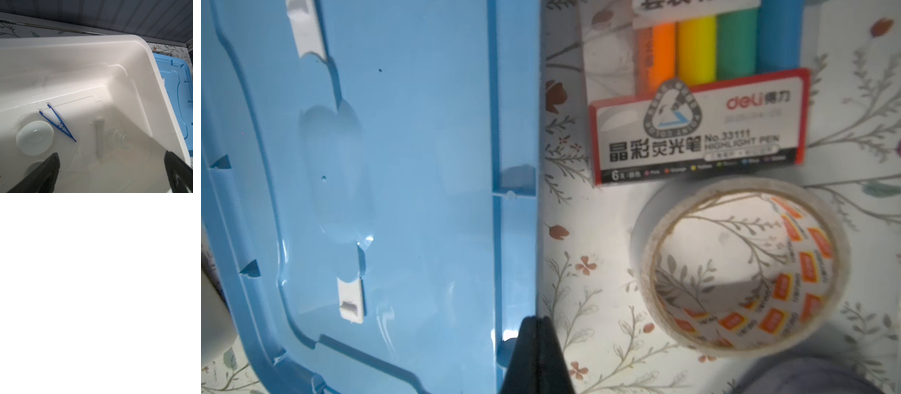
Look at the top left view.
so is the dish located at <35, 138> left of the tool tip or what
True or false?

true

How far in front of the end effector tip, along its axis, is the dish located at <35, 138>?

10.5 centimeters

